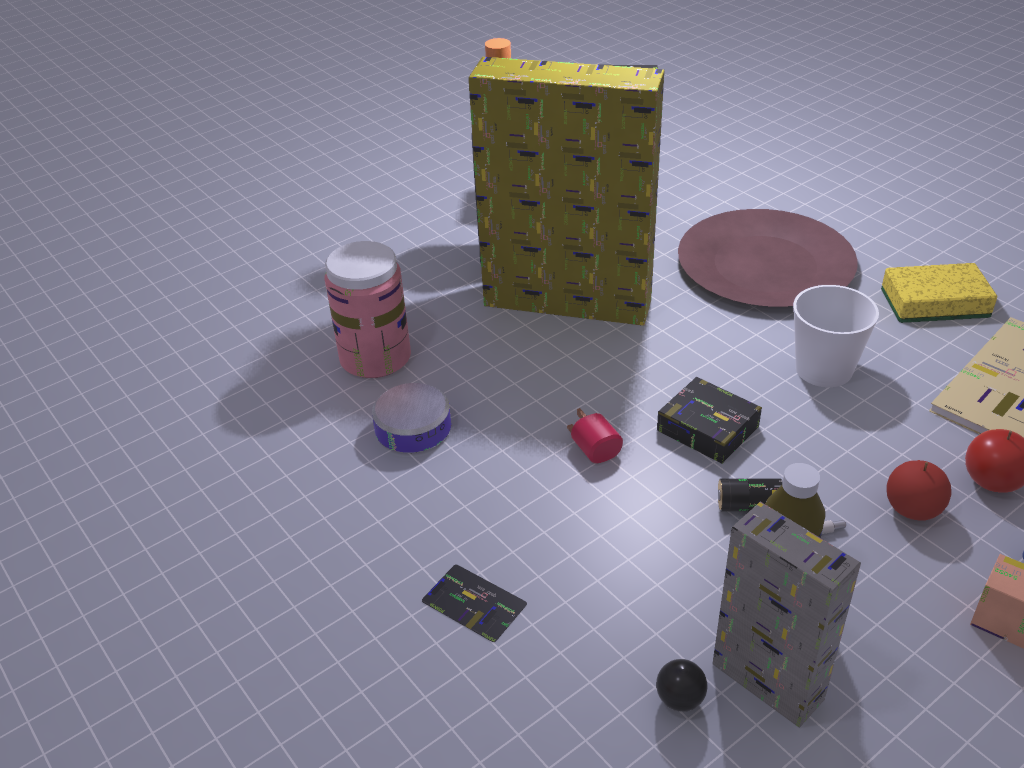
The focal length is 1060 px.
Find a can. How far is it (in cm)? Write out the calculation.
Pixel: (411, 418)
Edges: (373, 418), (450, 418)
Size in pixels = 450 - 373 = 77 px
True size: about 8.3 cm
Distance = focal length * true size / size in pixels = 1060 * 8.3 / 77 = 114.3 cm
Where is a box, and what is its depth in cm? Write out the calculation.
Pixel: (782, 611)
Edges: (721, 599), (842, 631)
Size in pixels = sqrt((842 - 721)^2 + (631 - 599)^2) = 125 px
True size: about 9.7 cm
Distance = focal length * true size / size in pixels = 1060 * 9.7 / 125 = 82.3 cm
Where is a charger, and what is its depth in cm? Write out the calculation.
Pixel: (596, 437)
Edges: (577, 414), (613, 457)
Size in pixels = sqrt((613 - 577)^2 + (457 - 414)^2) = 56 px
True size: about 5.9 cm
Distance = focal length * true size / size in pixels = 1060 * 5.9 / 56 = 111.7 cm
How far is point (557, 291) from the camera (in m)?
1.311
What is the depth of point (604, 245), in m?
1.251
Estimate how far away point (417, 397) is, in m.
1.172
